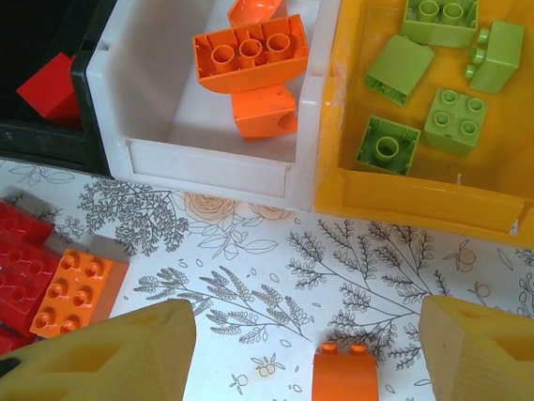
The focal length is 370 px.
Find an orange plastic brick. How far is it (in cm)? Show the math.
Location: (82, 292)
Edge pixels: (50, 286), (111, 310)
Size in pixels = √((111 − 50)² + (310 − 286)²) = 66 px
Real size ≈ 3.6 cm
Depth = focal length × real size ÷ size in pixels = 370 × 3.6 ÷ 66 = 20.2 cm
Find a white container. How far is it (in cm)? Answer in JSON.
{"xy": [167, 129], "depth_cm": 24.8}
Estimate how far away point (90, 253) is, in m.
0.233
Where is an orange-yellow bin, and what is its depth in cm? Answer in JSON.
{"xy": [524, 170], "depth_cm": 19.6}
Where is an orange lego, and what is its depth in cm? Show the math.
Location: (343, 377)
Edge pixels: (313, 371), (376, 371)
Size in pixels = 376 − 313 = 63 px
Real size ≈ 3.1 cm
Depth = focal length × real size ÷ size in pixels = 370 × 3.1 ÷ 63 = 18.2 cm
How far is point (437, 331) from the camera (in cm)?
8.3
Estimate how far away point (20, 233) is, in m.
0.221
